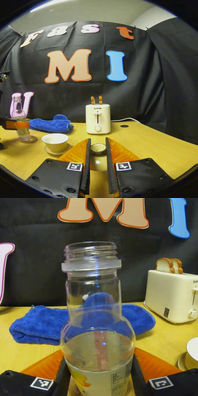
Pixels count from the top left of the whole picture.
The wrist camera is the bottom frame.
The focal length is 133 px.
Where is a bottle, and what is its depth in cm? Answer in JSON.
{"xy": [97, 332], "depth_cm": 8.3}
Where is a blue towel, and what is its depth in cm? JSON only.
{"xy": [43, 328], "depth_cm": 26.1}
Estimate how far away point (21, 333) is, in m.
0.24
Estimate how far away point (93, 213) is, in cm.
40.3
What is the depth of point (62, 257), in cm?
43.4
